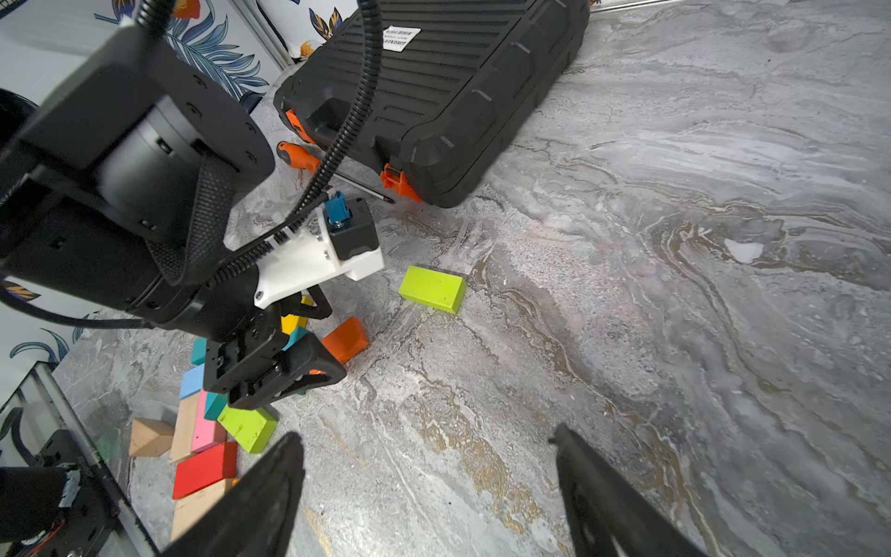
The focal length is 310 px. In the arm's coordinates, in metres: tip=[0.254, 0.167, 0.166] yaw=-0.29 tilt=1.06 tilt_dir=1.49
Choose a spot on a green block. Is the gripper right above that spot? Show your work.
Green block: at (434, 288)
Going straight down, the gripper lands at: (508, 468)
Gap right in the image ≈ -0.050 m
Gap up in the image ≈ 0.135 m
Image right, in the arm's axes = (cos(yaw), sin(yaw)) = (cos(-0.29), sin(-0.29)) = (0.958, -0.286)
Image up, in the arm's axes = (-sin(yaw), cos(yaw)) = (0.286, 0.958)
Move = gap right × image right + gap up × image up = -0.050 × (0.958, -0.286) + 0.135 × (0.286, 0.958) = (-0.009, 0.144) m
New position = tip + move = (0.254, 0.167) + (-0.009, 0.144) = (0.245, 0.311) m
Distance to move = √((-0.009)² + 0.144²) = 0.144 m
Lined up (within 0.02 m)? 0.144 ≥ 0.02, so no
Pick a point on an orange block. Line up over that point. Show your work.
Orange block: at (345, 343)
Going straight down, the gripper lands at: (508, 468)
Gap right in the image ≈ -0.143 m
Gap up in the image ≈ 0.097 m
Image right, in the arm's axes = (cos(yaw), sin(yaw)) = (cos(-0.29), sin(-0.29)) = (0.958, -0.286)
Image up, in the arm's axes = (-sin(yaw), cos(yaw)) = (0.286, 0.958)
Move = gap right × image right + gap up × image up = -0.143 × (0.958, -0.286) + 0.097 × (0.286, 0.958) = (-0.109, 0.134) m
New position = tip + move = (0.254, 0.167) + (-0.109, 0.134) = (0.145, 0.301) m
Distance to move = √((-0.109)² + 0.134²) = 0.173 m
Lined up before moving (within 0.02 m)? 0.173 ≥ 0.02, so no
